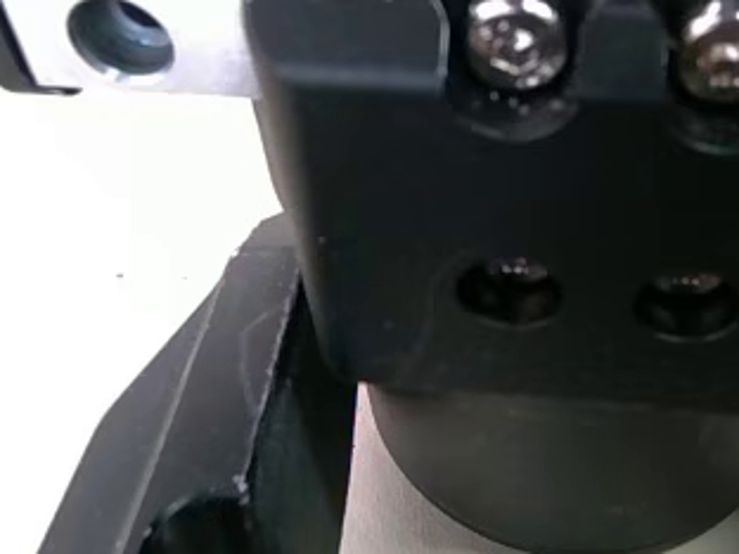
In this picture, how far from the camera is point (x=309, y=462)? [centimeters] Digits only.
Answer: 7.1
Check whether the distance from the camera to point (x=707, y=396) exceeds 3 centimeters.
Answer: yes
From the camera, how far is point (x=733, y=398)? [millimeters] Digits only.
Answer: 62
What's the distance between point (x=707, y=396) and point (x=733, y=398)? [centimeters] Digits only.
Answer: 0.2
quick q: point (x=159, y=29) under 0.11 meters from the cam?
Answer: yes
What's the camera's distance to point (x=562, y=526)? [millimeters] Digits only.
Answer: 88
